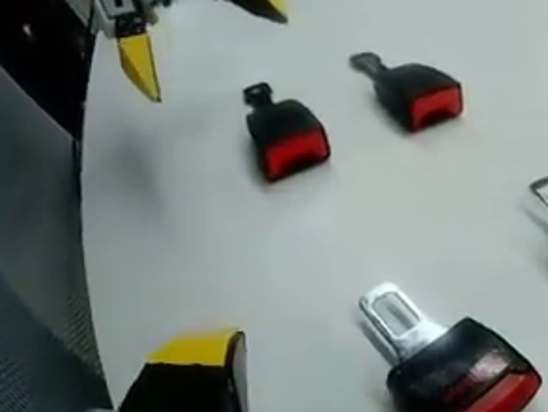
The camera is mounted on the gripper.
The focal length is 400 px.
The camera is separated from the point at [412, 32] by 42.9 centimeters.
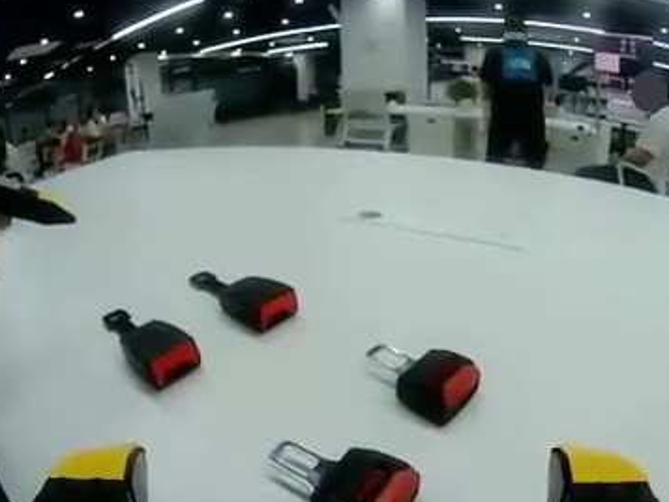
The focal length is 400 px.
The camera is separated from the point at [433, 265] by 47.2 centimeters.
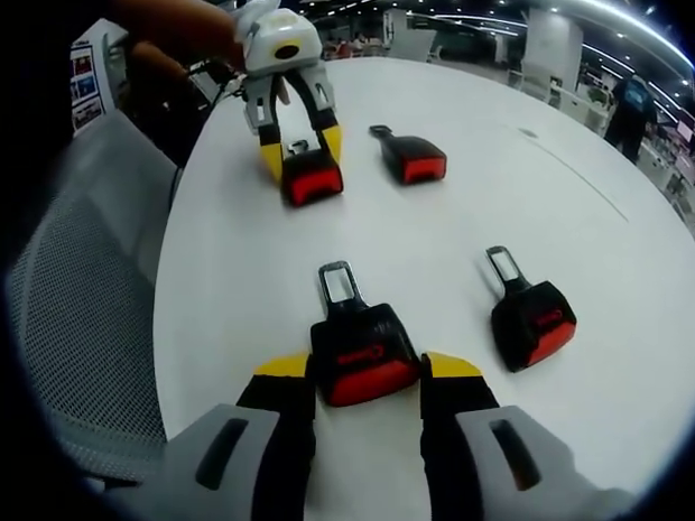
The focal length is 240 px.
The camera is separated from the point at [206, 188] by 28.4 centimeters.
